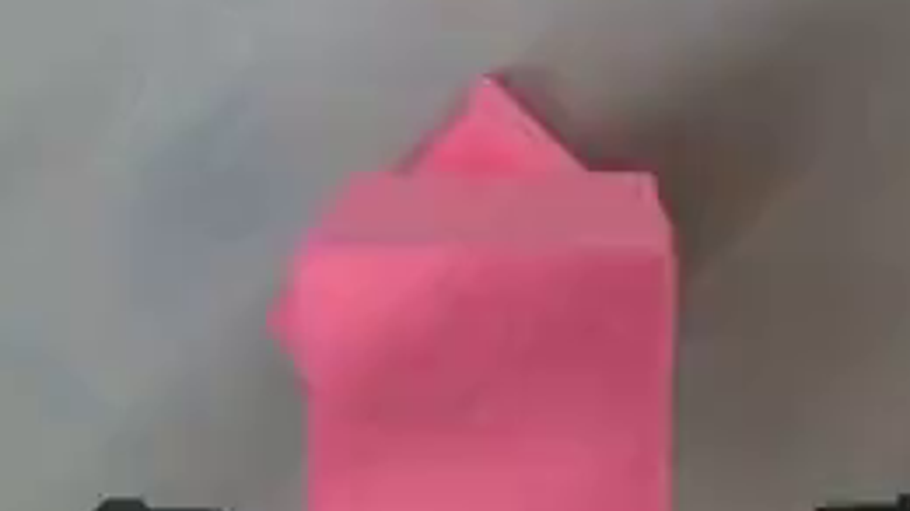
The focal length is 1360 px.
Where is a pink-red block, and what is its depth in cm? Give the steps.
Location: (474, 316)
Edges: (285, 343), (670, 343)
Span in the image = 670 - 285 = 385 px
Real span ≈ 6.1 cm
Depth = focal length × real span / span in the image = 1360 × 6.1 / 385 = 21.5 cm
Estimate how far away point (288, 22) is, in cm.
32.4
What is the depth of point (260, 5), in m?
0.323
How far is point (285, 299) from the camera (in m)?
0.333
